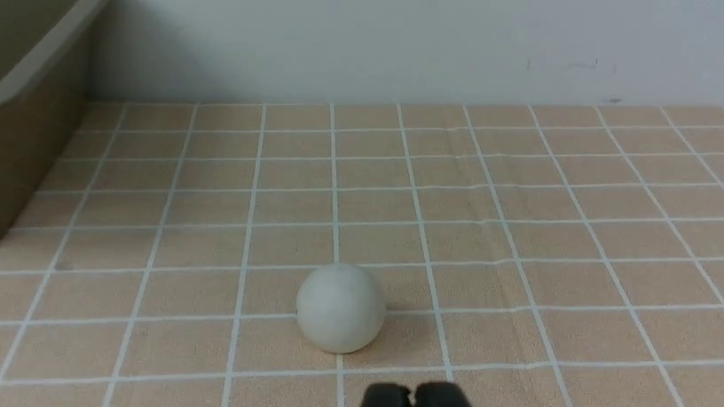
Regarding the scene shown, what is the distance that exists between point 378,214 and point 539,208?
0.308 feet

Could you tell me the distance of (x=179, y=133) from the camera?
54.5 centimetres

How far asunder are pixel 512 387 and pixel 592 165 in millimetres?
219

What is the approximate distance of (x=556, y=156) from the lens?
0.521 meters

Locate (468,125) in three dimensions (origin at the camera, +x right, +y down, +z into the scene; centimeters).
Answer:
(7.4, -5.5, 56.2)

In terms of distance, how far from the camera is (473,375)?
34.2 centimetres

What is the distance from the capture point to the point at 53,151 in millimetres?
488

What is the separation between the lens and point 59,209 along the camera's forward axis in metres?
0.457

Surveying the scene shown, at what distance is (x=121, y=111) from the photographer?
0.570 meters

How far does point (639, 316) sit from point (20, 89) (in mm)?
304

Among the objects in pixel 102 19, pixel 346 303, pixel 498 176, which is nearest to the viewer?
pixel 346 303

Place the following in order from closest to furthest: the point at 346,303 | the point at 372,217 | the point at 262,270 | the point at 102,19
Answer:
the point at 346,303, the point at 262,270, the point at 372,217, the point at 102,19

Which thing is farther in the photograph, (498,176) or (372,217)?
(498,176)

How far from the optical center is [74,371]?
34.6cm

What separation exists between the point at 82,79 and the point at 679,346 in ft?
1.271

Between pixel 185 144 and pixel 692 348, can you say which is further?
pixel 185 144

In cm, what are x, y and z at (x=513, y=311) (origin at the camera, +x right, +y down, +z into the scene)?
(7.2, 5.2, 37.9)

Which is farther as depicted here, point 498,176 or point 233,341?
point 498,176

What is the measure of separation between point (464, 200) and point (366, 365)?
6.11 inches

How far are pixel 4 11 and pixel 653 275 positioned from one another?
16.70 inches

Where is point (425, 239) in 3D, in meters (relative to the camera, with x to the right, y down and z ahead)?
(0.034, 0.020, 0.435)

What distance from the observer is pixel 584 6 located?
550 mm

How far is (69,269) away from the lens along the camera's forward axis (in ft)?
1.345
